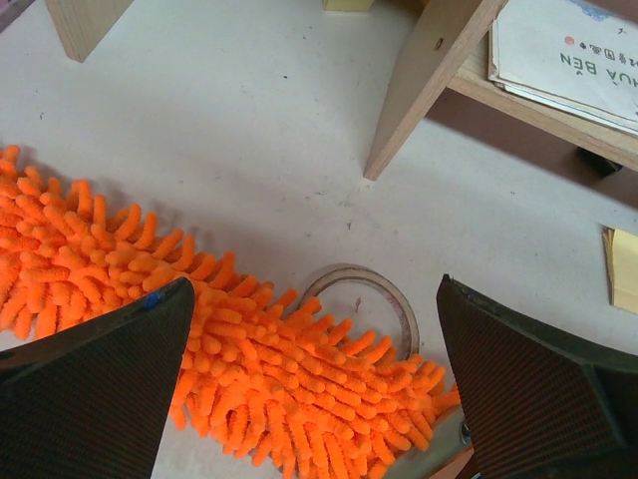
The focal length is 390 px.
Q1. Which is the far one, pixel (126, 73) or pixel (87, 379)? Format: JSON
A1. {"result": "pixel (126, 73)"}

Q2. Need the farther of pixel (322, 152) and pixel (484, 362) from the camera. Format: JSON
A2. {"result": "pixel (322, 152)"}

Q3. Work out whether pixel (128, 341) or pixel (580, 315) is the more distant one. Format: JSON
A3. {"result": "pixel (580, 315)"}

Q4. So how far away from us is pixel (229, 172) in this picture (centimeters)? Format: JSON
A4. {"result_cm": 30.1}

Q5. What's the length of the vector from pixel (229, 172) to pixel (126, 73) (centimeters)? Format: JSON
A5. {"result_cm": 11.9}

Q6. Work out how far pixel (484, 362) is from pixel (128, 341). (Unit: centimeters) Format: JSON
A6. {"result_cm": 9.4}

